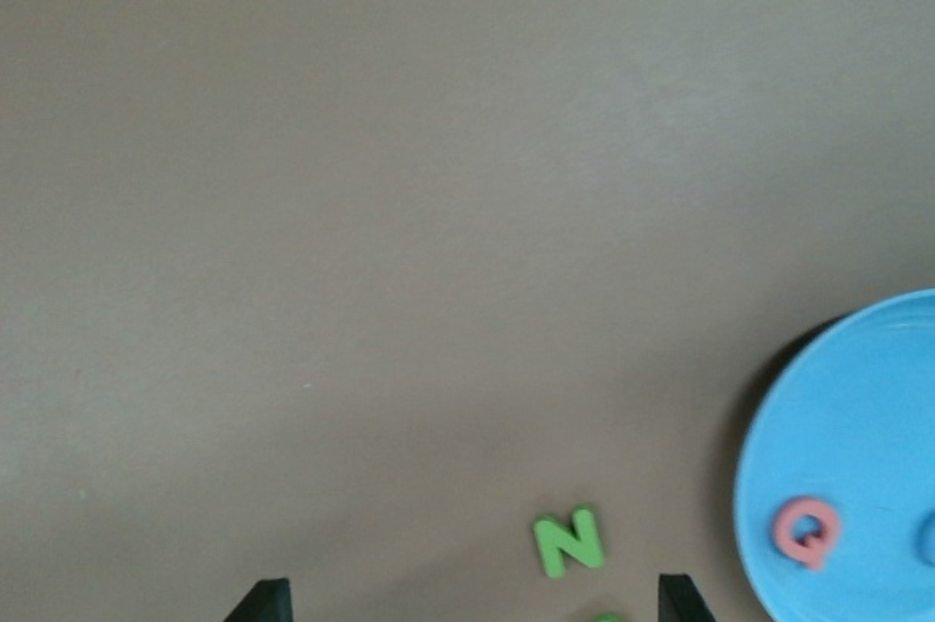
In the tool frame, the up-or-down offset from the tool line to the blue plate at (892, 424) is 10 mm up.
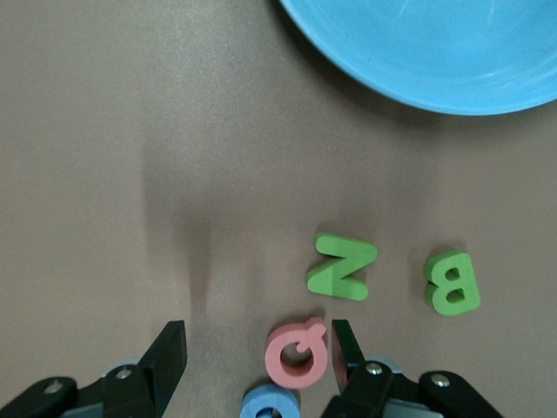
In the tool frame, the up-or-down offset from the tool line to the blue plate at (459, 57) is 133 mm up.
